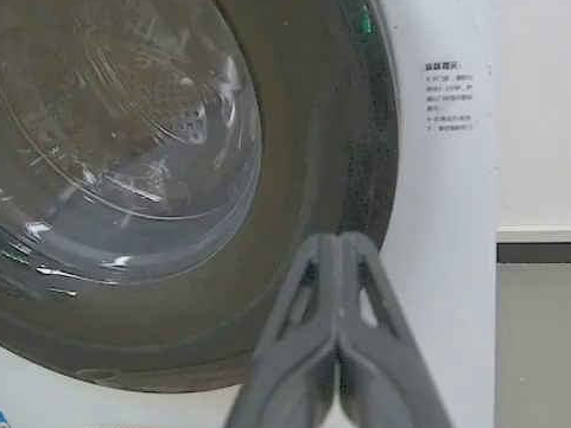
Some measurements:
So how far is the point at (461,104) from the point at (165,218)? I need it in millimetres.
I'd say 288 mm.
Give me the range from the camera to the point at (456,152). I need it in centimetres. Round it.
Estimated at 38 cm.
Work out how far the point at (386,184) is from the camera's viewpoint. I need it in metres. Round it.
That's 0.37 m.
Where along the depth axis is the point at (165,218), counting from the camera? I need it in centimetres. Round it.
The point at (165,218) sits about 53 cm away.
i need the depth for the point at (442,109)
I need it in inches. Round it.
Close to 15 in.
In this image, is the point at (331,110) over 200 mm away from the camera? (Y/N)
Y
